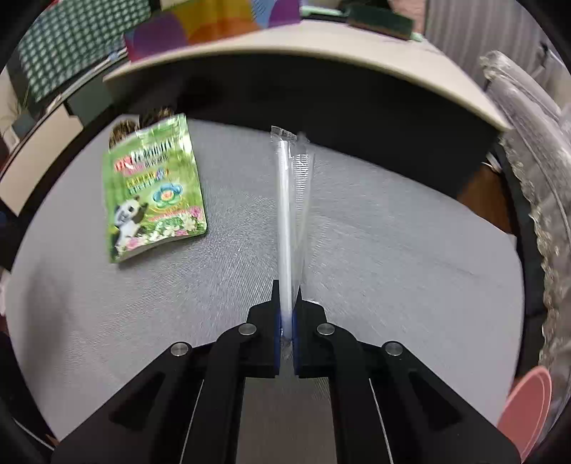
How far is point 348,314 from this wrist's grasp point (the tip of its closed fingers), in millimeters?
44

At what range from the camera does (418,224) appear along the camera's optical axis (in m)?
0.163

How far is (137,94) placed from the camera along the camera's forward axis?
23.8 cm

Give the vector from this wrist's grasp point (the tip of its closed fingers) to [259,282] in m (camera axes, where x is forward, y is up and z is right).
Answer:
(0.018, 0.004, -0.019)

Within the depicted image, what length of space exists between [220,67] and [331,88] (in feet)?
0.380

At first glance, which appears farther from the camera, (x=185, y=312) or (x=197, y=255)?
(x=197, y=255)

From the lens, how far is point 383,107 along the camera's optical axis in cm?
14.0

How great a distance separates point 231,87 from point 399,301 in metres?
0.246

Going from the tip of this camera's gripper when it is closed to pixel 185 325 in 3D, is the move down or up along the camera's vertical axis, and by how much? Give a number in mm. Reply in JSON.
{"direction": "down", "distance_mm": 28}

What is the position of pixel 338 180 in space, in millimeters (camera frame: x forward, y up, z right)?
(185, 47, 46)

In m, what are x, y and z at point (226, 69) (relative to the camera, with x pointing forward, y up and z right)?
(0.167, 0.164, -0.059)

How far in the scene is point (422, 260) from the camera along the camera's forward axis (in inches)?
5.83

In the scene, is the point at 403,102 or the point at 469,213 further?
the point at 469,213

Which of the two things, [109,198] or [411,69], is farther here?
[109,198]

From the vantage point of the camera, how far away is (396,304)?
13.4 cm

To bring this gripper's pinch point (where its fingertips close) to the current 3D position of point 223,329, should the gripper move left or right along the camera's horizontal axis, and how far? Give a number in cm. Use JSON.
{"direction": "left", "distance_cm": 4.2}

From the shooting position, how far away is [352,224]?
0.542 feet

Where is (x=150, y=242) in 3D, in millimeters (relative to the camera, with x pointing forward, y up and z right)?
(147, -6, -105)

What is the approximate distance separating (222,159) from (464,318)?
0.266 metres

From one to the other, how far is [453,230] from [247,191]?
192 mm

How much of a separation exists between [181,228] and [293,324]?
0.115m

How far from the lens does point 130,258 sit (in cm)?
15.9

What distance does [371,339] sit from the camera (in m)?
0.125

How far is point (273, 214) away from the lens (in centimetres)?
17.2

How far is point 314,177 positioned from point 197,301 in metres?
0.139

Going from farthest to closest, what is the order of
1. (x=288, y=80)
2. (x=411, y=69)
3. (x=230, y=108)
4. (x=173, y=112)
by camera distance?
(x=173, y=112) > (x=230, y=108) > (x=288, y=80) > (x=411, y=69)

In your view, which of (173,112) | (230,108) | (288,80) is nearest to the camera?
(288,80)
